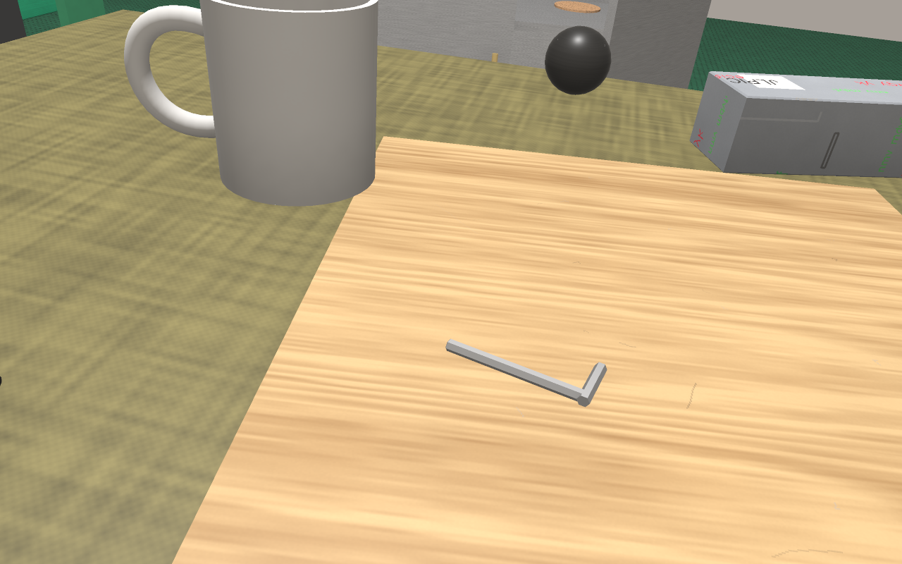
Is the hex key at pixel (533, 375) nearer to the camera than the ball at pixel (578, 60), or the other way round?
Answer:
the hex key
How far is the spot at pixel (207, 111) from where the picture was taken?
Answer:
0.371 m
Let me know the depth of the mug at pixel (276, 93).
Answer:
0.257 m
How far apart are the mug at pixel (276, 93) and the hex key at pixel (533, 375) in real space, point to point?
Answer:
0.147 m
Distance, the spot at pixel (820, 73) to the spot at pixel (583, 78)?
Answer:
3.399 m
